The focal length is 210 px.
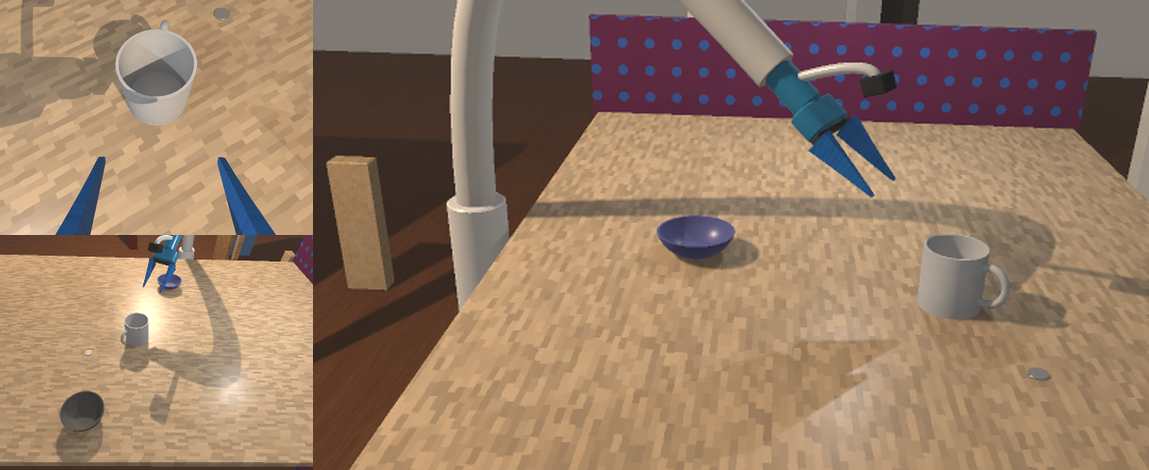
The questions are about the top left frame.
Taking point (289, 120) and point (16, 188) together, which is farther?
point (289, 120)

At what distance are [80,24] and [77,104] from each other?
136mm

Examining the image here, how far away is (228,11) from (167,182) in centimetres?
27.5

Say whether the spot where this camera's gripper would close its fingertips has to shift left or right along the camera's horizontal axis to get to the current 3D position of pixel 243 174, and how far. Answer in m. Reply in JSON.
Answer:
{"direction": "right", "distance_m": 0.101}

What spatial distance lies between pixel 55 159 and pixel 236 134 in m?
0.227

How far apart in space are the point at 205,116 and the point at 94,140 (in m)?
0.145

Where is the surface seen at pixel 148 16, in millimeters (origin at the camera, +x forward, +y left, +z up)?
(329, 12, 160)

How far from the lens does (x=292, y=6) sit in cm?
33.2

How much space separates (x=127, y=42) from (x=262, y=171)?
0.214 metres

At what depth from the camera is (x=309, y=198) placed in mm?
238

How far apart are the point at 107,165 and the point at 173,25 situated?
230 millimetres

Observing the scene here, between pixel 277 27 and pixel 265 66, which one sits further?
pixel 277 27

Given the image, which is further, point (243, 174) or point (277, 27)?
point (277, 27)

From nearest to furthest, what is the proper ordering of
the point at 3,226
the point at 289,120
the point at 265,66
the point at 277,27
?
the point at 3,226 → the point at 289,120 → the point at 265,66 → the point at 277,27

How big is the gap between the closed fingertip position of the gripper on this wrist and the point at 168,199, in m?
0.141

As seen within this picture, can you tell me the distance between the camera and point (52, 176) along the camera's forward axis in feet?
0.820

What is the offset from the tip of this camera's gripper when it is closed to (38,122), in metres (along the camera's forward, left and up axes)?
(0.155, 0.158, 0.018)

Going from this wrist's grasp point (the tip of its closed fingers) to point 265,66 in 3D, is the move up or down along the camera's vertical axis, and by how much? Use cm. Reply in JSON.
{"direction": "up", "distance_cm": 9.6}

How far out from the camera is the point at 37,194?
24.4cm

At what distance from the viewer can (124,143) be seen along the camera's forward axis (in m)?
0.262

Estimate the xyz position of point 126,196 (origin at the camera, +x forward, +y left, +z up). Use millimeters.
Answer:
(242, 35, -92)

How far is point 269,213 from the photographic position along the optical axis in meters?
0.234

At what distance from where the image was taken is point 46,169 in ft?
0.830

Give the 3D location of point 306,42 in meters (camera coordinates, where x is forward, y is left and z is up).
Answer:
(0.309, -0.222, 0.111)

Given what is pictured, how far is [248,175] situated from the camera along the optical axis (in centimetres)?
24.8

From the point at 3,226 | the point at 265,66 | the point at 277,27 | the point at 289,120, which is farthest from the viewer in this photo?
the point at 277,27

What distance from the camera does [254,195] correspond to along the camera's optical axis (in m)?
0.240
